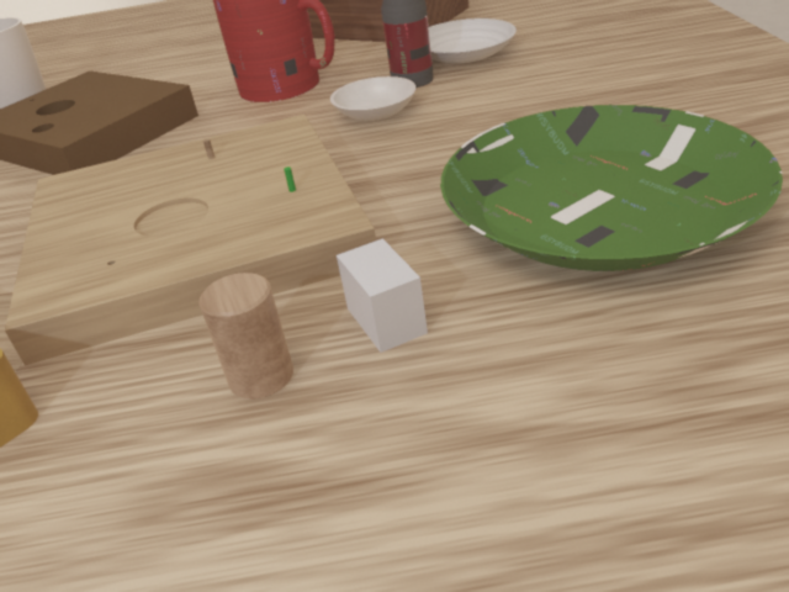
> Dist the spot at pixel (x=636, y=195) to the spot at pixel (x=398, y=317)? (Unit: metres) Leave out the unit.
0.203
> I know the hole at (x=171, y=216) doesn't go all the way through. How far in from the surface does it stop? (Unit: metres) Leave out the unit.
0.004
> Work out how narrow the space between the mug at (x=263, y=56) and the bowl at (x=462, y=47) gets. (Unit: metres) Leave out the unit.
0.084
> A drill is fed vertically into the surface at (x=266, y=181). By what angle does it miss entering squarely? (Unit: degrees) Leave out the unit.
0
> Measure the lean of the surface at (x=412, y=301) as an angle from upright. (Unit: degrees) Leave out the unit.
0
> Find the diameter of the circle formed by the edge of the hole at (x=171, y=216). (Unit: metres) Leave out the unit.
0.051
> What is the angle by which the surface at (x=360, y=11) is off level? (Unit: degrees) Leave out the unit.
90
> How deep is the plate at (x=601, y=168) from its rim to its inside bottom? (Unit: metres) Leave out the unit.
0.025
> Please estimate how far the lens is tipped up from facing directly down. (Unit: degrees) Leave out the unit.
54
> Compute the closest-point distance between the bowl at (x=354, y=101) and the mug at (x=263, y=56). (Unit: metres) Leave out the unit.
0.050
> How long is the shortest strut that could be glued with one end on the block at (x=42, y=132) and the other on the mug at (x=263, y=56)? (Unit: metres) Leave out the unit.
0.049
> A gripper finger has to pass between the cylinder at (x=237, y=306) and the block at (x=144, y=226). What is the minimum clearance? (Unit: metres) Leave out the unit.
0.056
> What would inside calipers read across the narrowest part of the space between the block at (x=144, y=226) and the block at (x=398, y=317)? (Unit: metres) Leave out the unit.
0.032
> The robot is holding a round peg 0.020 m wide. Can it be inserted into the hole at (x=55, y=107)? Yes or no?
yes
